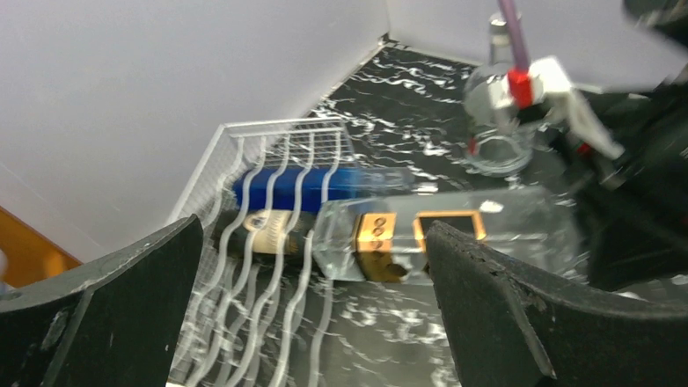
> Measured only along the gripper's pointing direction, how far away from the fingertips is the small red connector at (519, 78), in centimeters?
10.6 cm
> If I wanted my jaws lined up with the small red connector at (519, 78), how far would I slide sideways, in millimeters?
right by 122 mm
